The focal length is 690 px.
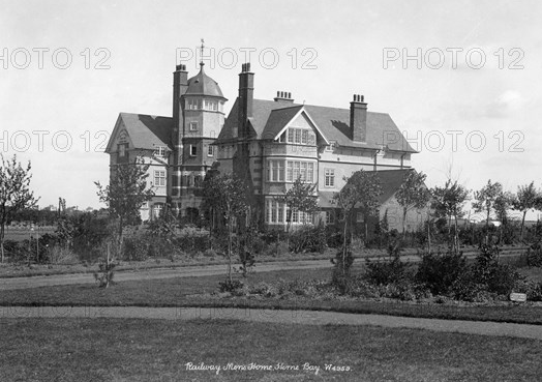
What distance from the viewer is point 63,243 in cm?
2598

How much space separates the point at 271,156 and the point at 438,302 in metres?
31.5

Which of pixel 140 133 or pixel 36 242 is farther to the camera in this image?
pixel 140 133

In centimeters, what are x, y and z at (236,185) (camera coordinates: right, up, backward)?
(-196, 29, -3893)

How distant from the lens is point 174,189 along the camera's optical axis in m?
57.2

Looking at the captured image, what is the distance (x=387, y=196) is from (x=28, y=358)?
37779 mm

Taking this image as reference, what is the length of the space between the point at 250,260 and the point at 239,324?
674 cm

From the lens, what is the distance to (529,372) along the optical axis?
8.60 meters

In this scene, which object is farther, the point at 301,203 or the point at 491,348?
the point at 301,203

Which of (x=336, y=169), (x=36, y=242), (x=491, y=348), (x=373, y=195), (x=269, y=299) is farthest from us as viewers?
(x=336, y=169)

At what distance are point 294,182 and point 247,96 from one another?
8434 mm

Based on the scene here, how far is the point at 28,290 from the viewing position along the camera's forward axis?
1684 cm

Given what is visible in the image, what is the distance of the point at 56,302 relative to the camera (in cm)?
1448

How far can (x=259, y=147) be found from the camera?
47.1 m

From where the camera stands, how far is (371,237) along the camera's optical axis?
3762cm

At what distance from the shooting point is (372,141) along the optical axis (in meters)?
54.8

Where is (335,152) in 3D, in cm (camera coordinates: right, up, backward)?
(486, 288, -5170)

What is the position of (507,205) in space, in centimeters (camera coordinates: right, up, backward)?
(1658, -102, -4815)

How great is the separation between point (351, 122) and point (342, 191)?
17.3 meters

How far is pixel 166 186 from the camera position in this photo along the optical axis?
57.6m

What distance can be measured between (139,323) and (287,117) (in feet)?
115

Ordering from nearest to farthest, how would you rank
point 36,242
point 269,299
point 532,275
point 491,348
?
1. point 491,348
2. point 269,299
3. point 532,275
4. point 36,242

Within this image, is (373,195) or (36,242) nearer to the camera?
(36,242)
